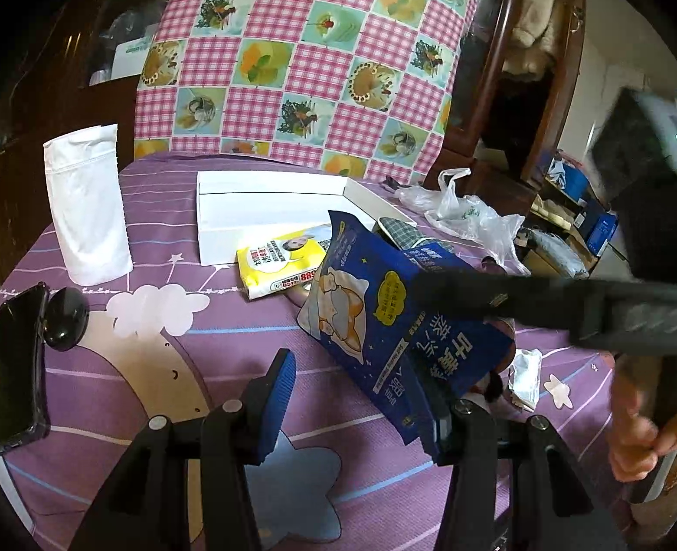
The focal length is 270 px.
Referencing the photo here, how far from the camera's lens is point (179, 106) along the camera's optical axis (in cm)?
42.7

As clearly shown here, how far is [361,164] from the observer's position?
0.63 m

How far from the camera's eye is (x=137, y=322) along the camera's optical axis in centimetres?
15.8

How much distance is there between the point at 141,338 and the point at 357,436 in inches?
6.41

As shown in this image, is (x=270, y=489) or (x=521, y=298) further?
(x=270, y=489)

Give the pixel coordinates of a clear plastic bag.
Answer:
[472, 212]

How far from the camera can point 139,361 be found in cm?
13.5

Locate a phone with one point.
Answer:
(16, 364)

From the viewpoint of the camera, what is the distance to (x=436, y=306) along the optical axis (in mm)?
101

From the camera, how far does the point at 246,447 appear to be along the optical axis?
0.203ft

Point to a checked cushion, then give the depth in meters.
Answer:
[298, 77], 0.456 meters

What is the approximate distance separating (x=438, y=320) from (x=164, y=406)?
6.25 inches

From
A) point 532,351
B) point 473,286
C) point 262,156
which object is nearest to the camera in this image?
point 473,286

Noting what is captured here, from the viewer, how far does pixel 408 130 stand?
0.58 meters

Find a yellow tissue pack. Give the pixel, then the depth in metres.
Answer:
[281, 264], 0.205 metres

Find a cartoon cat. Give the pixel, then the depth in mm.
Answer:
(345, 315), 160 mm

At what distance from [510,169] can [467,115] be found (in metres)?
0.30

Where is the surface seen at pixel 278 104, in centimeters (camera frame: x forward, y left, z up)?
(49.1, 13.5, 37.8)

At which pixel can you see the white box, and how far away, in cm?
[263, 208], 36.3 cm

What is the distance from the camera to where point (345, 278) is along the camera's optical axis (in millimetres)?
154

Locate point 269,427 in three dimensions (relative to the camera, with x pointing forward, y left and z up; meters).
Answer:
(0.075, 0.023, -0.049)

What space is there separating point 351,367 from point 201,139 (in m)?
0.60

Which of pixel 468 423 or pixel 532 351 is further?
pixel 532 351
